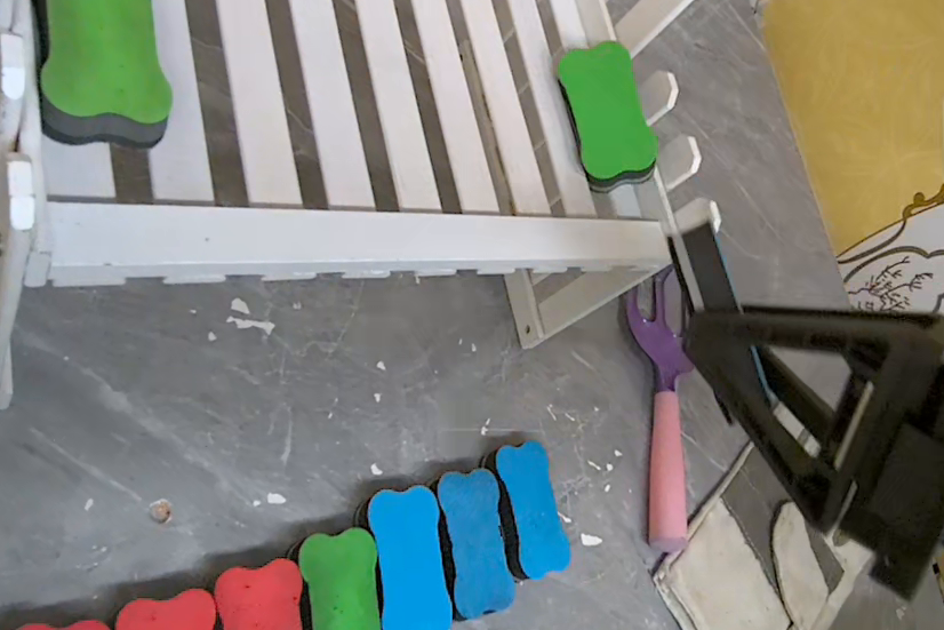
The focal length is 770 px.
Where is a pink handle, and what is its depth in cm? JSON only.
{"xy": [666, 445], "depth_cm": 53.0}
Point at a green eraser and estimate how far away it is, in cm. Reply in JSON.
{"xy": [103, 87], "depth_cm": 24.5}
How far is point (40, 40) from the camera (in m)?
0.25
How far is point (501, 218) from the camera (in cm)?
33.9
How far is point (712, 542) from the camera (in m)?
0.54
